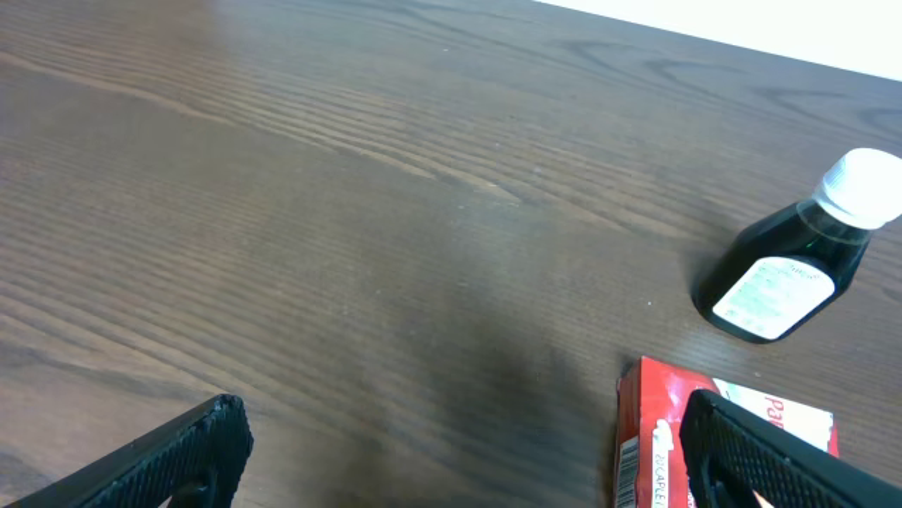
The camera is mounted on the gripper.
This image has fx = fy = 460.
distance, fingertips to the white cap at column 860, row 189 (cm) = 20
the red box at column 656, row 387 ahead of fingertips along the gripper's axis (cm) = 9
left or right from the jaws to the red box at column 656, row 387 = right
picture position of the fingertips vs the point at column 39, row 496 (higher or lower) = higher
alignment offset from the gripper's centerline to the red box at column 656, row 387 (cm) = right by 9 / down by 7
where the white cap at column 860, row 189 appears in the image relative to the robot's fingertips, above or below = above
